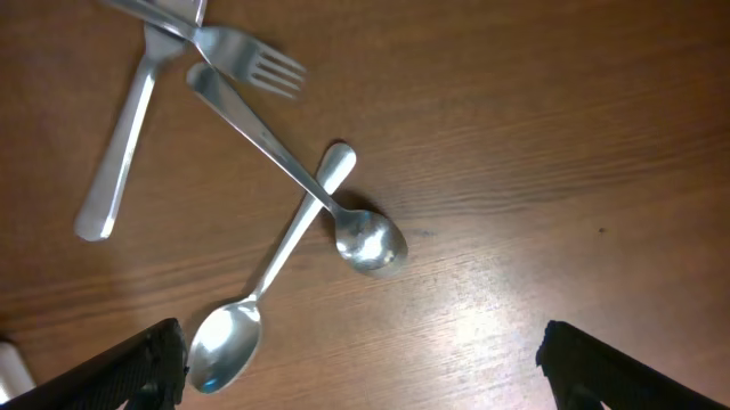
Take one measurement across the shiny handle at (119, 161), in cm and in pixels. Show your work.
True span ~ 12.1 cm
Edge pixels: (88, 239), (159, 61)
Span in the image = sqrt((159 - 88)**2 + (239 - 61)**2) = 192 px
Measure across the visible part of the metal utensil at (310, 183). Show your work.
True span ~ 18.9 cm
Edge pixels: (193, 66), (396, 269)
Span in the image = sqrt((396 - 193)**2 + (269 - 66)**2) = 287 px
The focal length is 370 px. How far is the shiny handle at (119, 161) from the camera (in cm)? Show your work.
Distance from the camera = focal length * true span / span in the image = 370 * 12.1 / 192 = 23.3 cm
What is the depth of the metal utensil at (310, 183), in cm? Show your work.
Distance from the camera = focal length * true span / span in the image = 370 * 18.9 / 287 = 24.4 cm
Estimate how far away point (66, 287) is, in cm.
23.9
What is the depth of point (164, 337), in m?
0.086
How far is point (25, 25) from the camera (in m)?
0.204
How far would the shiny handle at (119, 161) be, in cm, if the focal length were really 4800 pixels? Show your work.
Distance from the camera = focal length * true span / span in the image = 4800 * 12.1 / 192 = 302.5 cm
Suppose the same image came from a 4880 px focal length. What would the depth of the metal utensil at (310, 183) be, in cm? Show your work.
Distance from the camera = focal length * true span / span in the image = 4880 * 18.9 / 287 = 321.4 cm
